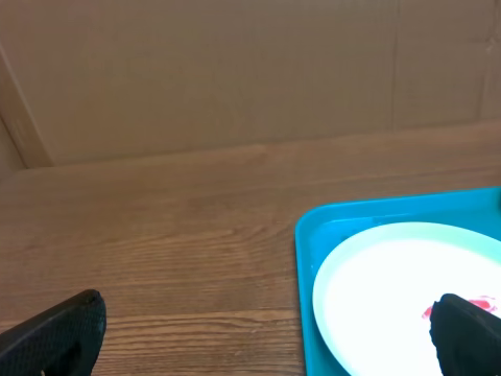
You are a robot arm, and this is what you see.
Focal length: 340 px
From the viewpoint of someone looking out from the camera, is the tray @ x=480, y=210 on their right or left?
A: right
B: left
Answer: A: right
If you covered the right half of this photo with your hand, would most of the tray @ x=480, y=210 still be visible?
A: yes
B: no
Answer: B: no
